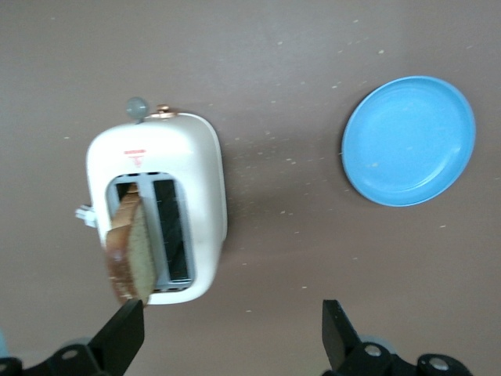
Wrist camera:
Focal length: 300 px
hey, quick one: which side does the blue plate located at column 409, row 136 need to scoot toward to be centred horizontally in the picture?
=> Left
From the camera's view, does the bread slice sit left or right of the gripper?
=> Left
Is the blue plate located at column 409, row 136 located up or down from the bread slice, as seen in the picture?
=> Up
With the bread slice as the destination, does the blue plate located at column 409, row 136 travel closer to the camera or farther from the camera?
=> Closer
